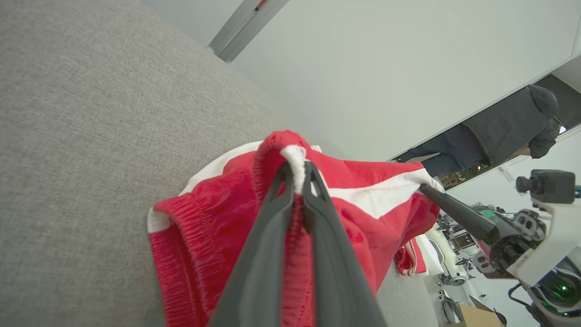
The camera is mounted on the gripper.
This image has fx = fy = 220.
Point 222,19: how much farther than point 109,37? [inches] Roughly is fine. Roughly 15 inches.
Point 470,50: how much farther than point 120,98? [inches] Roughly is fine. Roughly 23 inches.
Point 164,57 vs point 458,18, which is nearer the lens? Point 164,57 is nearer.
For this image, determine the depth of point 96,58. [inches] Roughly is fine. Approximately 7 inches.
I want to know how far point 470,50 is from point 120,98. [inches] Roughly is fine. Looks like 40 inches.
